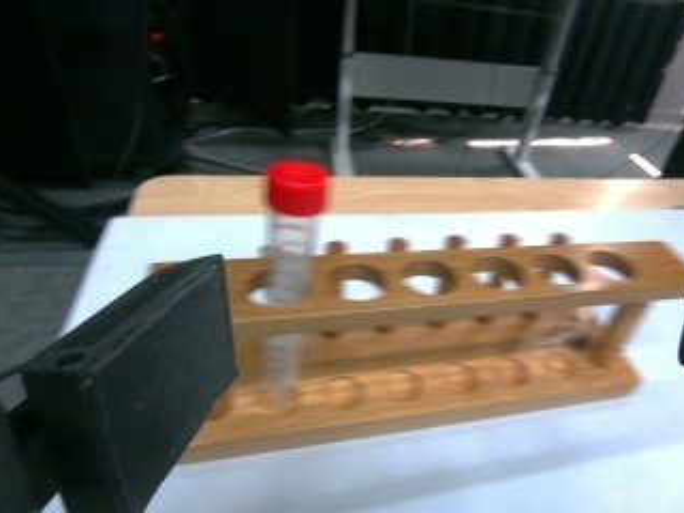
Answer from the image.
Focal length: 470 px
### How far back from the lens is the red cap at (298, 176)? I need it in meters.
about 0.15 m

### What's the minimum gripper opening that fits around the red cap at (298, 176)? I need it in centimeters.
about 2 cm

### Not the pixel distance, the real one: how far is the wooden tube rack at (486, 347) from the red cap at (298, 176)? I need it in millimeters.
about 157 mm

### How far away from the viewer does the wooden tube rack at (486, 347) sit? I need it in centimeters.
about 26 cm

